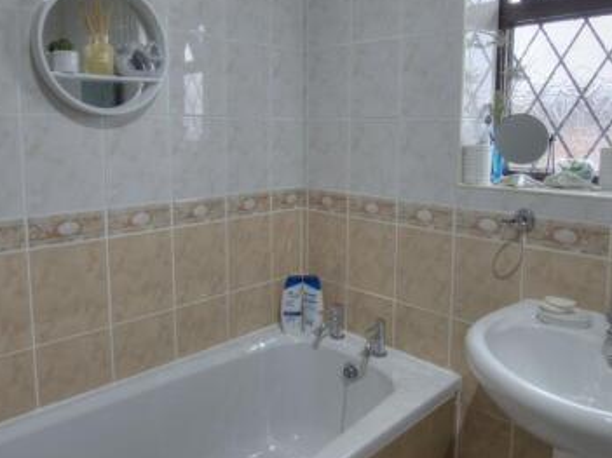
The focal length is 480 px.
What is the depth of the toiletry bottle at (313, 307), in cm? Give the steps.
Endpoints: (313, 275), (313, 331)
Real size ≈ 20.9 cm
Size in the image = 331 - 275 = 56 px
Distance = focal length × real size / size in the image = 480 × 20.9 / 56 = 179.1 cm
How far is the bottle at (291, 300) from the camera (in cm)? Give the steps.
Endpoints: (293, 276), (290, 332)
Real size ≈ 21.1 cm
Size in the image = √((293 - 290)² + (332 - 276)²) = 56 px
Distance = focal length × real size / size in the image = 480 × 21.1 / 56 = 180.9 cm
